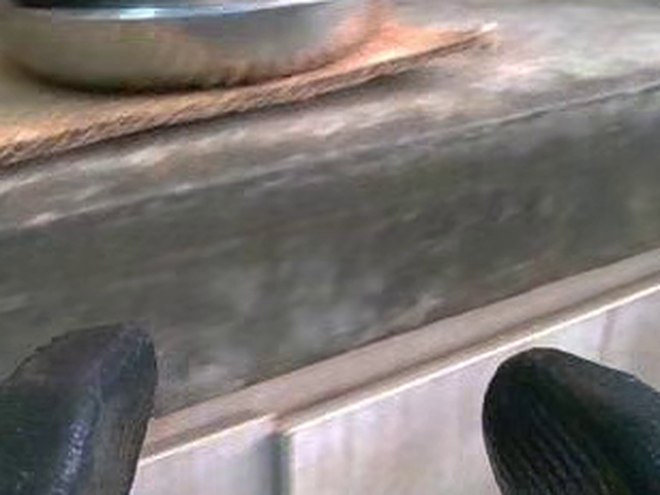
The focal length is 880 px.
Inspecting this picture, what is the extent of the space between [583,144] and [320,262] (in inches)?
4.37

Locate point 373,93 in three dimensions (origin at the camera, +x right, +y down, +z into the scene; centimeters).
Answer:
(1.4, -5.3, 30.5)

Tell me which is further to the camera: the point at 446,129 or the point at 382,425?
the point at 382,425

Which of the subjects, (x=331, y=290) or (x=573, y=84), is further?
(x=573, y=84)

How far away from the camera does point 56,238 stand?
222mm

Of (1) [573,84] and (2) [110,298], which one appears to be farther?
(1) [573,84]

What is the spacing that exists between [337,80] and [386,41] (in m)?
0.04

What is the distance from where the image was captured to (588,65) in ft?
1.12

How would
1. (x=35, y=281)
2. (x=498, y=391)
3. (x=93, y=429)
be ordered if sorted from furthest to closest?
(x=35, y=281) → (x=498, y=391) → (x=93, y=429)

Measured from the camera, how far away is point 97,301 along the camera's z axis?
236 mm

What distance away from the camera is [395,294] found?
0.30m

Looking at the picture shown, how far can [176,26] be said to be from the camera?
256 mm

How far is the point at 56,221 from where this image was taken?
0.723 ft

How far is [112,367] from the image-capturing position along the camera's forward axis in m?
0.09

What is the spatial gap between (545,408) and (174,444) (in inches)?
8.06

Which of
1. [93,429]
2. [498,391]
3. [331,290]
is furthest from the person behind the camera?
[331,290]

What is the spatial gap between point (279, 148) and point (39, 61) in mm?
89

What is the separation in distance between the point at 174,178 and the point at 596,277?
0.19m

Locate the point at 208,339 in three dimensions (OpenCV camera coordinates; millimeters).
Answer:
(-37, 28, 263)

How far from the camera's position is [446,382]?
12.89 inches

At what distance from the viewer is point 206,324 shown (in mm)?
260

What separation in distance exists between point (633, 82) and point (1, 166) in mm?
222

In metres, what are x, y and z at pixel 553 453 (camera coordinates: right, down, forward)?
(0.022, 0.020, 0.087)
